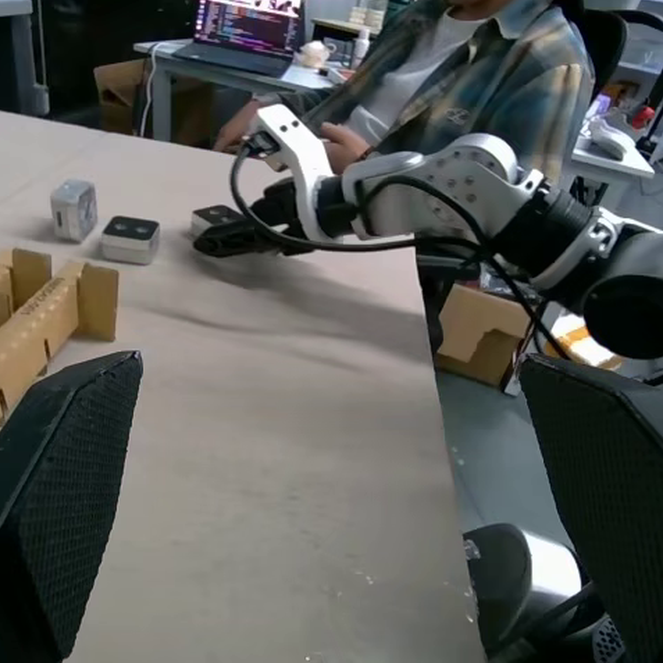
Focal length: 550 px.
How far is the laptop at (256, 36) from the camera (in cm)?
157.3
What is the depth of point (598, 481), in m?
0.078
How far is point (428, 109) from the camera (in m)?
0.883
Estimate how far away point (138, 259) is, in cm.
44.5
